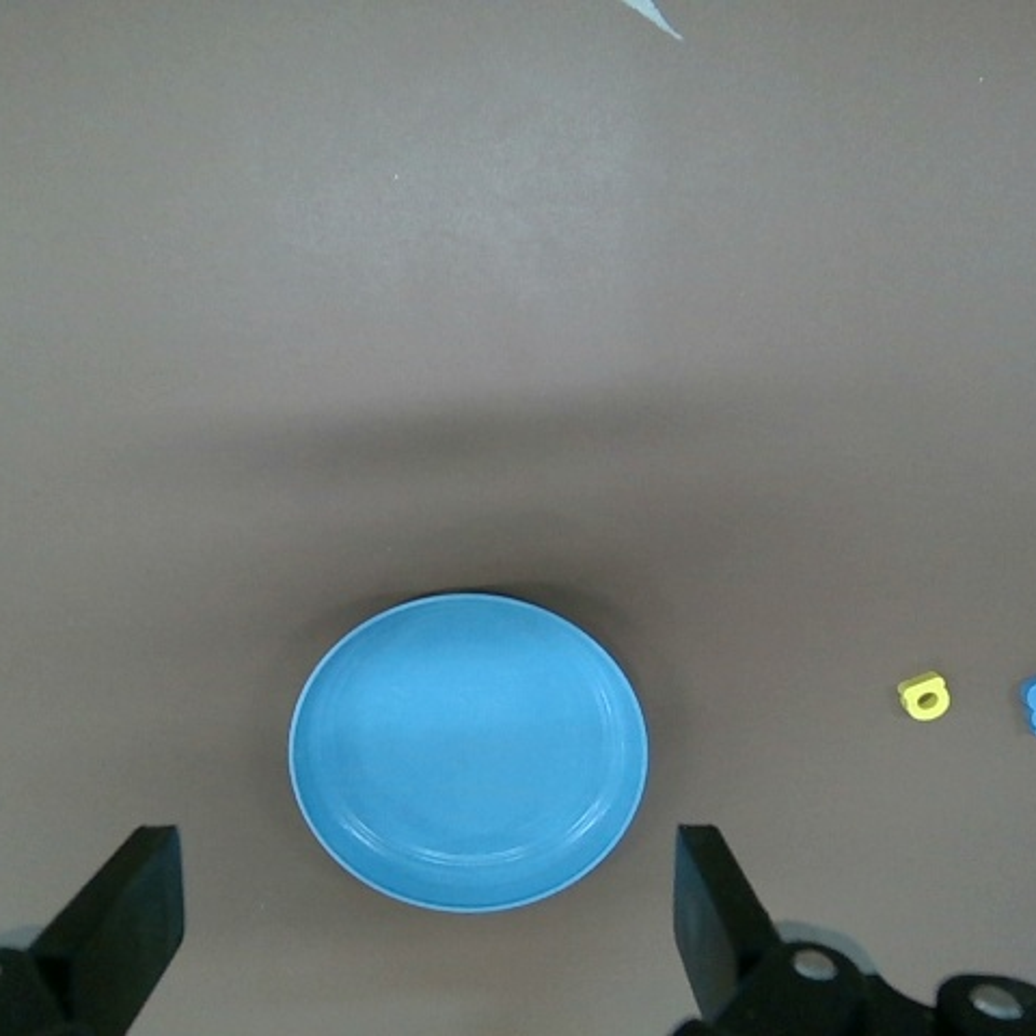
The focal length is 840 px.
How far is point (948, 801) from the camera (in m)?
0.50
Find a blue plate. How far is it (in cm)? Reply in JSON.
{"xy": [469, 754], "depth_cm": 48.0}
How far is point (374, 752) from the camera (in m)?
0.48
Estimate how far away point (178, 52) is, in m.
0.39
